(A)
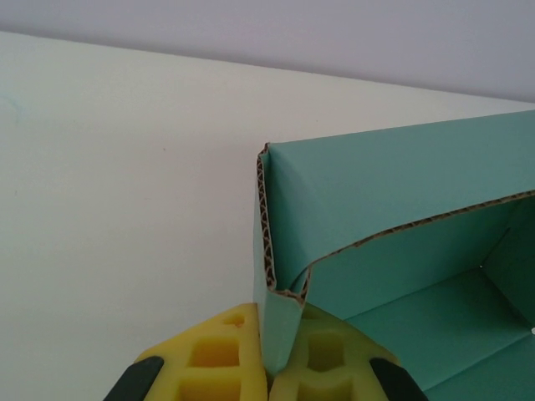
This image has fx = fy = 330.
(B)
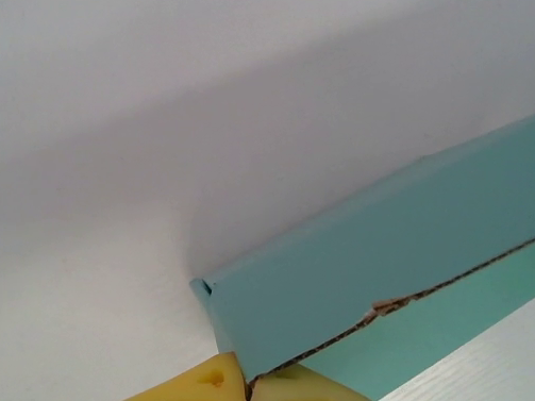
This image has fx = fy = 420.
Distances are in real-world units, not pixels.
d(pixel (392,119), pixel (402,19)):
5.9cm
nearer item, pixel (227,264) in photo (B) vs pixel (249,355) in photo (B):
Pixel (249,355) in photo (B)
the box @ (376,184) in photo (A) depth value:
8.5cm
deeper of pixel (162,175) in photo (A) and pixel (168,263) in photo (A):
Pixel (162,175) in photo (A)
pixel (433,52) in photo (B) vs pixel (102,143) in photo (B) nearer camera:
Pixel (102,143) in photo (B)
